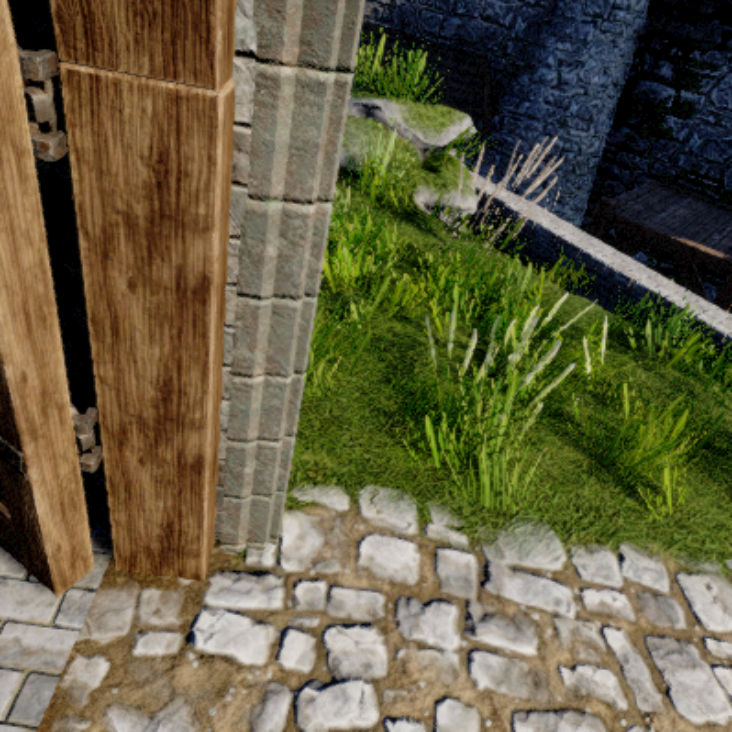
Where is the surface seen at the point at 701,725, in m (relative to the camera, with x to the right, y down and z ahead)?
(1.50, 1.62, 2.72)

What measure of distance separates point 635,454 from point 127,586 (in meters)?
3.37

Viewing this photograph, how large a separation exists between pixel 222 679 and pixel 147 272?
1.73 meters

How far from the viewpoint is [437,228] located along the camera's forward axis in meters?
6.81

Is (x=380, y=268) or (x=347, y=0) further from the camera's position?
(x=380, y=268)

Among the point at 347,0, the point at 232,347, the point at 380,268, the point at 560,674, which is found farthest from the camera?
the point at 380,268

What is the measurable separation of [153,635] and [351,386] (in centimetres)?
206

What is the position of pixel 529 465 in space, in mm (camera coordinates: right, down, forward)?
(1057, 644, 3879)

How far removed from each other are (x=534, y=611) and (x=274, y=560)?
133 centimetres

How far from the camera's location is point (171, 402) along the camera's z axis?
6.90 ft

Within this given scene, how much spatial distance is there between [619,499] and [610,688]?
51.0 inches

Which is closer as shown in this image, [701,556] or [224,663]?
[224,663]

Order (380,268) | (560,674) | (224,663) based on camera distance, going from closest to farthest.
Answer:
(224,663), (560,674), (380,268)

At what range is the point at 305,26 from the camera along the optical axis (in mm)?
1552

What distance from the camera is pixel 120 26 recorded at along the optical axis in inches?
53.9

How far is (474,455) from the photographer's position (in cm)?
383

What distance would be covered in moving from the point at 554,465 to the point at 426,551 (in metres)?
1.25

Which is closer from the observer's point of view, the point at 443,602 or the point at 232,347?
the point at 232,347

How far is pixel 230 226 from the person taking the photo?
1.88 meters

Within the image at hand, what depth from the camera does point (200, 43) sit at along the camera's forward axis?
4.56 ft

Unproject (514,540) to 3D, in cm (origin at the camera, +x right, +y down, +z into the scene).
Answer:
(83, 98, 335)

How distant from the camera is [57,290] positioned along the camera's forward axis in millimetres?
2072

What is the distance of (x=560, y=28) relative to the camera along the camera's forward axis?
14861 mm
